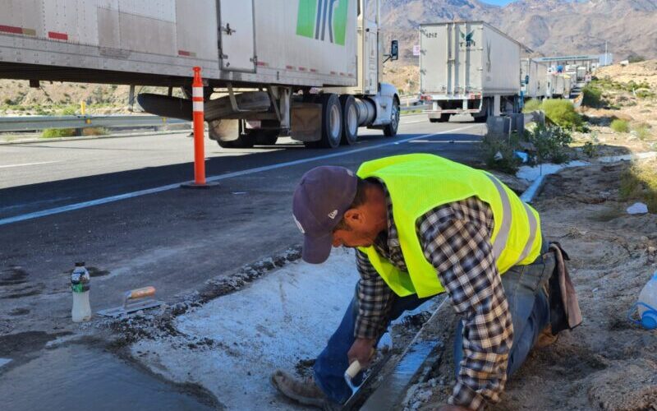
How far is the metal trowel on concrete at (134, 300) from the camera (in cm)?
396.3
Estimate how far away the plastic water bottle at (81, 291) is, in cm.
374.2
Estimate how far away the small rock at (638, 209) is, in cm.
734.0
